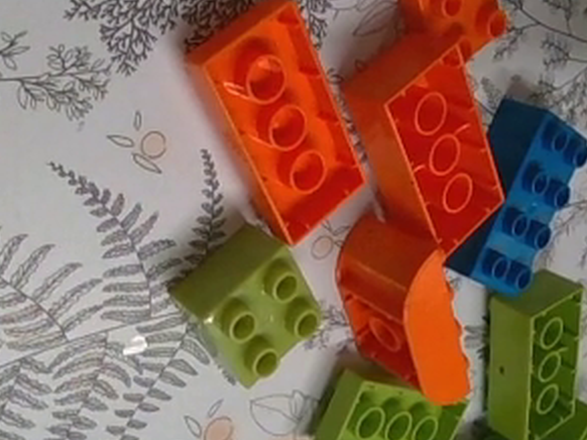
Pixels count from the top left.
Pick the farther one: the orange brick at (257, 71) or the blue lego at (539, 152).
the blue lego
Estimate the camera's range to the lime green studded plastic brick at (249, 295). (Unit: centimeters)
21.3 cm
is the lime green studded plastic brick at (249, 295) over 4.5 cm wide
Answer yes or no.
no
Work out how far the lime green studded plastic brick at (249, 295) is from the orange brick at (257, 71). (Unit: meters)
0.060 m
